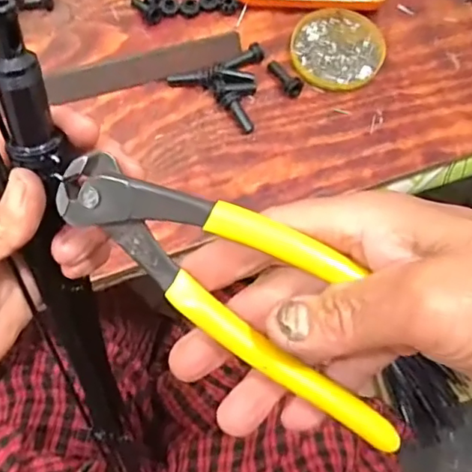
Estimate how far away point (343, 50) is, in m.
0.498
